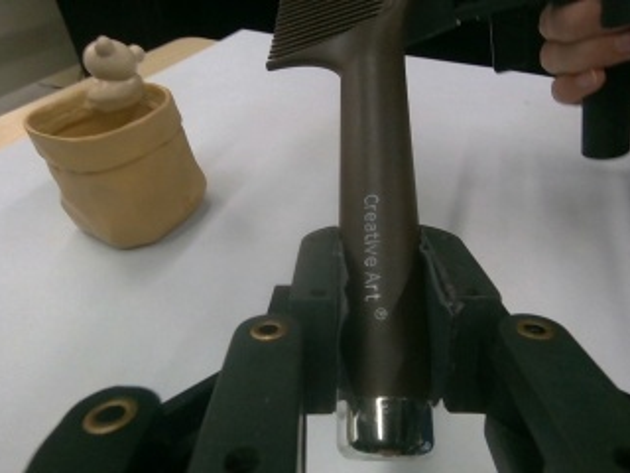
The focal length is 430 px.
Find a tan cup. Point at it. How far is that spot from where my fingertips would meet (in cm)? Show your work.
Where the fingertips would meet: at (373, 265), depth ≈ 11.4 cm
Tan cup: at (128, 176), depth ≈ 23.2 cm
Forward = object depth - fingertip depth = 23.2 - 11.4 = 11.8 cm
Right of the fingertips ≈ -12.3 cm
Down from the fingertips ≈ -4.1 cm
Total distance = sqrt(forward^2 + right^2 + down^2) = sqrt(11.8^2 + (-12.3)^2 + (-4.1)^2) = 17.5 cm
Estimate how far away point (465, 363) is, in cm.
6.7
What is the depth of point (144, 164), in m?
0.23
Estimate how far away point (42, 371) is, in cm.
19.9
